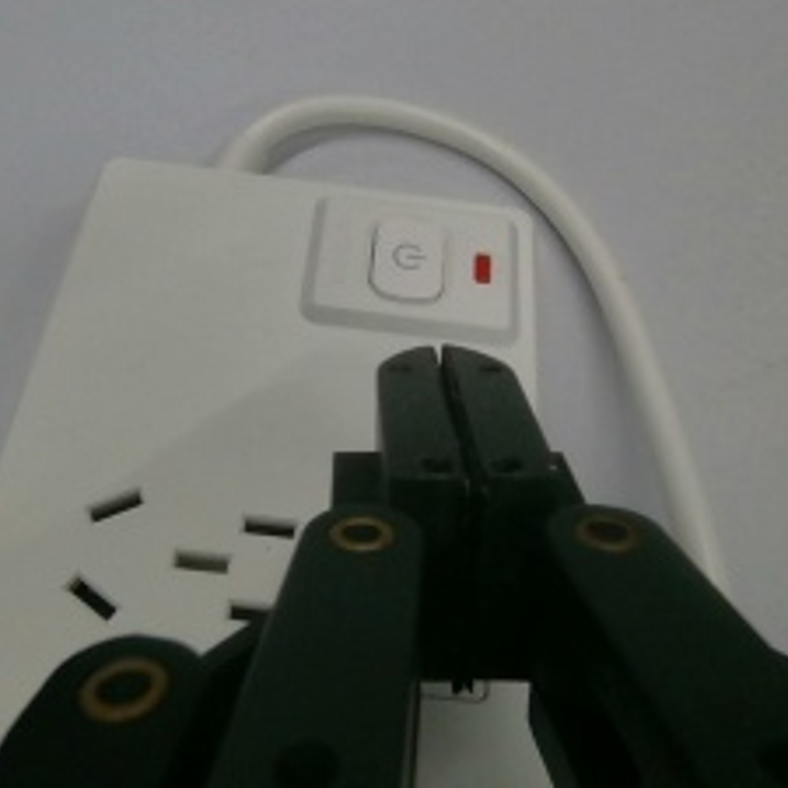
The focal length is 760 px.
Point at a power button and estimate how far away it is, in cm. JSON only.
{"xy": [408, 253], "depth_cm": 14.0}
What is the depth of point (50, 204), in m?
0.171
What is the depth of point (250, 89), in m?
0.193
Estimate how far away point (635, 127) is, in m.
0.199
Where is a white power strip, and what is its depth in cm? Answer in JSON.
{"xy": [253, 281], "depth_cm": 13.6}
